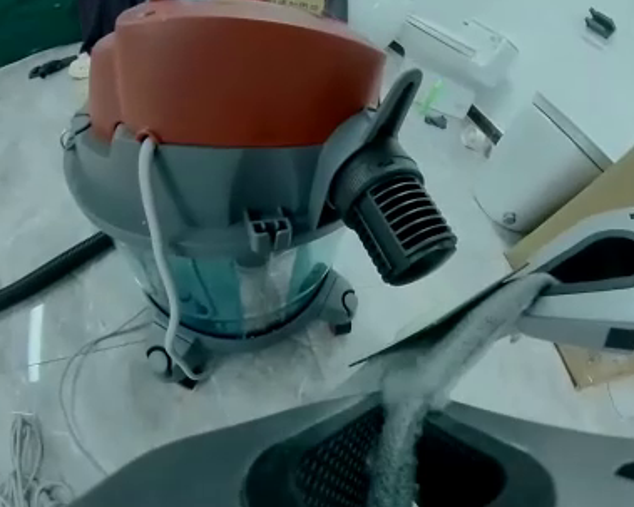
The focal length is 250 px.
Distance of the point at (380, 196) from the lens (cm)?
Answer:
The camera is 13.5 cm from the point at (380, 196).
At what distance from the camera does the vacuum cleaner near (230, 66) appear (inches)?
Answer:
Roughly 4.2 in.
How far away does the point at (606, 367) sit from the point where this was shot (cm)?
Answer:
38.9 cm, roughly.
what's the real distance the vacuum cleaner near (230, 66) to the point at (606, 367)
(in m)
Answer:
Approximately 1.017 m.
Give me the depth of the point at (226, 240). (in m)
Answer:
Around 0.171 m.
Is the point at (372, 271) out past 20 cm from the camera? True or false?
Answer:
true
